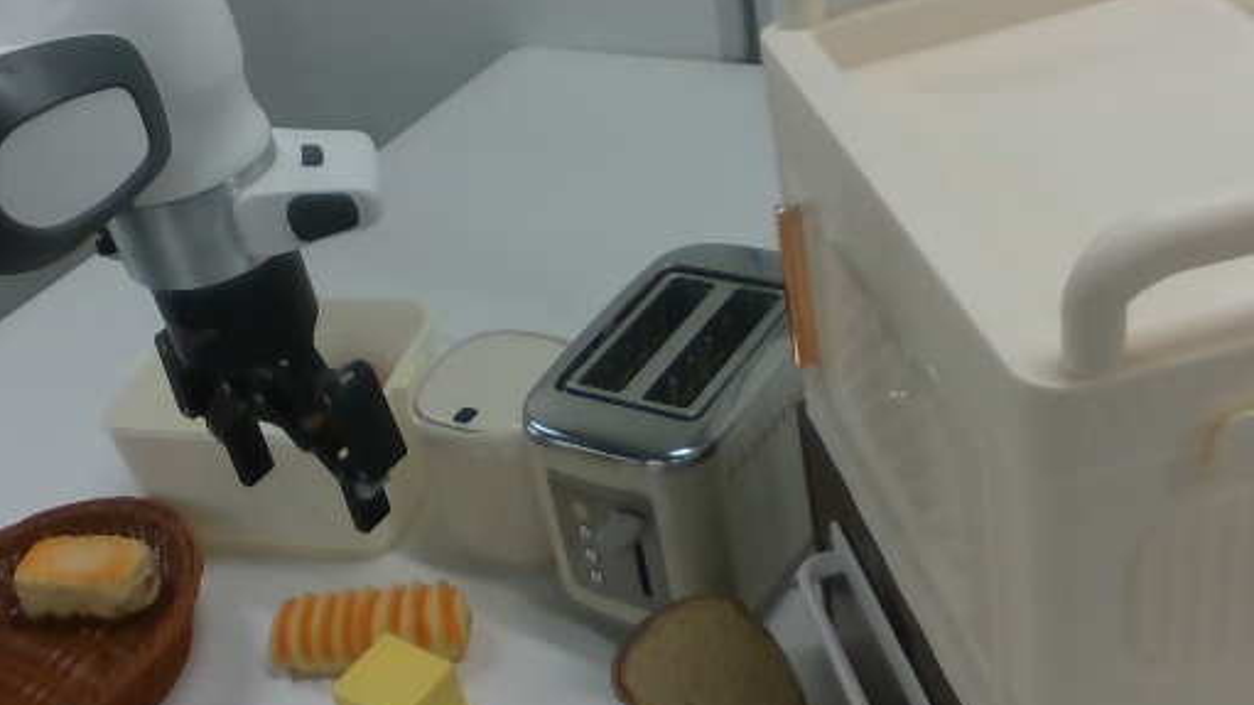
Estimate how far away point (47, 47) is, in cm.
59.2
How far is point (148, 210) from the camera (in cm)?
66.4
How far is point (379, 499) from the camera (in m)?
0.771
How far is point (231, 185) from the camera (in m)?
0.668
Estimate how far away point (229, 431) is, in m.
0.820
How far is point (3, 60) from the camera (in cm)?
58.1
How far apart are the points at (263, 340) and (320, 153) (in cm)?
9.4
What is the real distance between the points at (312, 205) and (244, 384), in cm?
12.8
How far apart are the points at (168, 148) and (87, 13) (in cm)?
6.9
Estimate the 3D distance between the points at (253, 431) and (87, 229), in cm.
24.1
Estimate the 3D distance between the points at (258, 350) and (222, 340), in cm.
1.8
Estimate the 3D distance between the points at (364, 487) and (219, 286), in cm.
13.1
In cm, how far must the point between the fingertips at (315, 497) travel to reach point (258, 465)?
4.4
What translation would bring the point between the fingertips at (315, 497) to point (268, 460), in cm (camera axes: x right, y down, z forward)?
-2.9, -1.8, 2.8
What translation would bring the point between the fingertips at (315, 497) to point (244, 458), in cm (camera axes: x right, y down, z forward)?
-4.1, -2.0, 1.3
